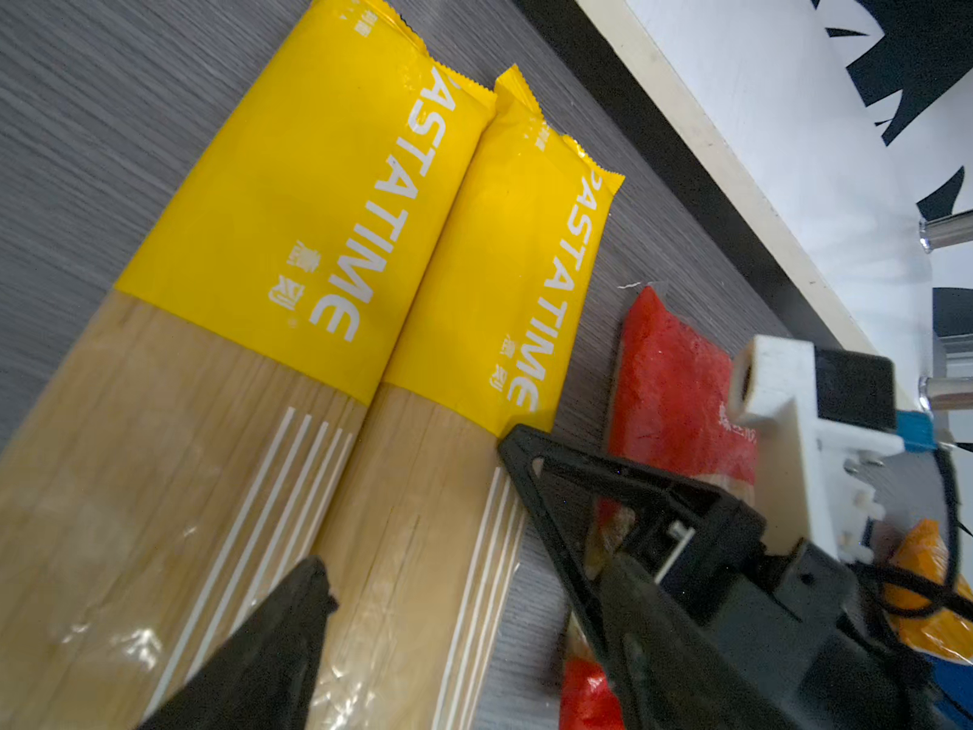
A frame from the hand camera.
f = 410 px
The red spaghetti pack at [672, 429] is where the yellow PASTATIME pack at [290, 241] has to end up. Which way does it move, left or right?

Right.

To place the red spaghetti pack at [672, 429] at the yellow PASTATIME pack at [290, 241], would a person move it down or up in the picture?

Up.

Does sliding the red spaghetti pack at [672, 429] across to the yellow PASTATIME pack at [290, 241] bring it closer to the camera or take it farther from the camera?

Closer.

